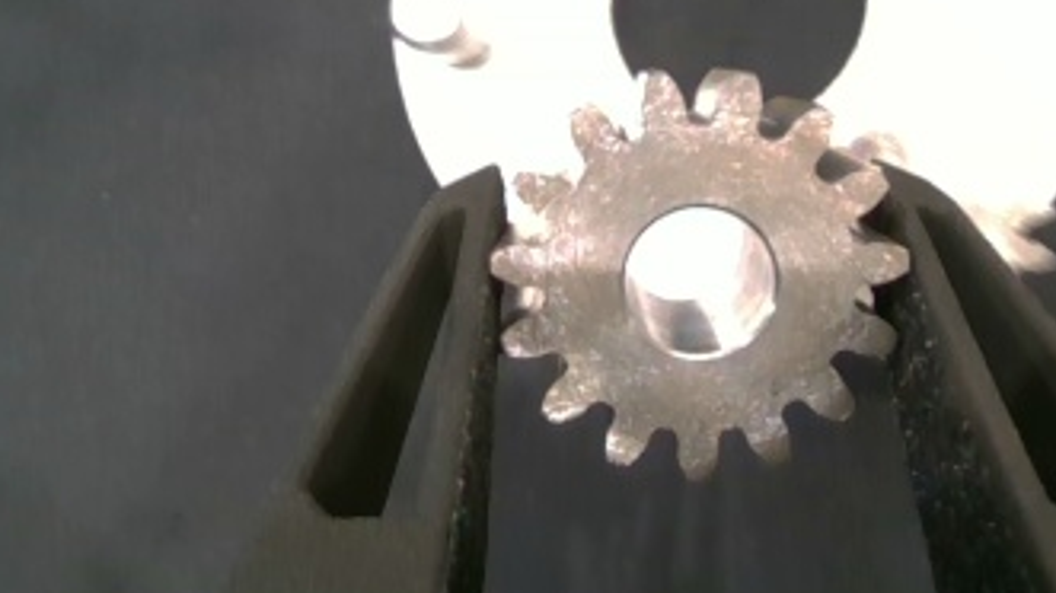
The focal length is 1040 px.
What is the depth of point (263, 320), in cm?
22.7
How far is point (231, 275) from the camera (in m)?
0.228
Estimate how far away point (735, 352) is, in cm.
10.4
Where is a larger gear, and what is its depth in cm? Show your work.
Pixel: (693, 345)
Endpoints: (609, 408), (811, 105)
Apparent span = √((811 − 609)² + (408 − 105)²) = 364 px
Actual span ≈ 3.6 cm
Depth = focal length × actual span / apparent span = 1040 × 3.6 / 364 = 10.3 cm
